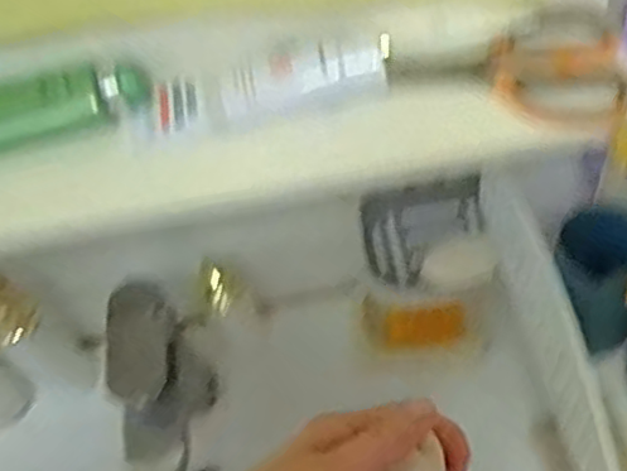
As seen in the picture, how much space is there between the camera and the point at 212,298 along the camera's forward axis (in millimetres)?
650

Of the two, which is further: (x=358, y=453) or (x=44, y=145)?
(x=44, y=145)

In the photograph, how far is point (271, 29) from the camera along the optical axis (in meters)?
0.489

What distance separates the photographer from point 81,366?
77.9 cm

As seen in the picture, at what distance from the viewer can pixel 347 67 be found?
1.544ft

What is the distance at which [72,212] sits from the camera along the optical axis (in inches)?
19.09

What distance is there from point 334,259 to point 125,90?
1.042ft

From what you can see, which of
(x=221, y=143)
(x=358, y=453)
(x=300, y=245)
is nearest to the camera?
(x=358, y=453)

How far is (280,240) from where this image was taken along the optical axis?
0.732 m

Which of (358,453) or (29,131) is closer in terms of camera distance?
(358,453)

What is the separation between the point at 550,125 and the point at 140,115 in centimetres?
25.3

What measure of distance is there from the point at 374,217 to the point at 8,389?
34.5 cm

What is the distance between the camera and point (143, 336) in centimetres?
59.3

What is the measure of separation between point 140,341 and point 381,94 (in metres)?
0.258

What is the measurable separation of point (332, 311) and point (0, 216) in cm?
35.4

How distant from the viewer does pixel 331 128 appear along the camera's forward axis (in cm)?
48.7

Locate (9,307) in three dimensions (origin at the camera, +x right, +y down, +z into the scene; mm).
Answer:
(-218, 53, 618)

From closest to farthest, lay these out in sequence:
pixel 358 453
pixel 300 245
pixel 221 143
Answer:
1. pixel 358 453
2. pixel 221 143
3. pixel 300 245

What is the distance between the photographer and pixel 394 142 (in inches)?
19.41

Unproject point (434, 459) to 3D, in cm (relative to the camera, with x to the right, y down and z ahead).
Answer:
(5.5, 10.2, 34.5)

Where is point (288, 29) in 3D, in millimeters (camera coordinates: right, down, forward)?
(-14, -127, 491)

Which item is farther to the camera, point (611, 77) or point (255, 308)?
point (255, 308)

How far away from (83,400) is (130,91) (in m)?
0.350
